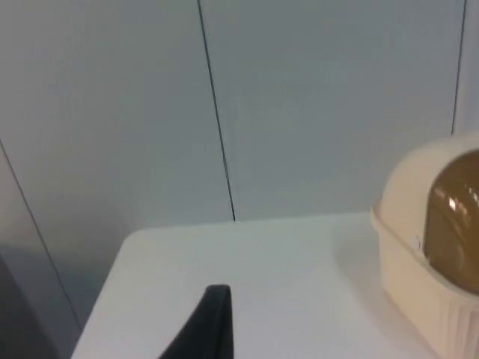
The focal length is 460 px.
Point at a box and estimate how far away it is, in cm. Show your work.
Pixel: (419, 255)
Endpoints: (425, 145), (425, 339)
Size in pixels = 339 - 145 = 194 px
Actual size ≈ 24.6 cm
Depth = focal length * actual size / size in pixels = 460 * 24.6 / 194 = 58.3 cm
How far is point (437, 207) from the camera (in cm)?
50.5
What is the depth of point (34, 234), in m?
0.921
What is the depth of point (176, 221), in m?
0.906
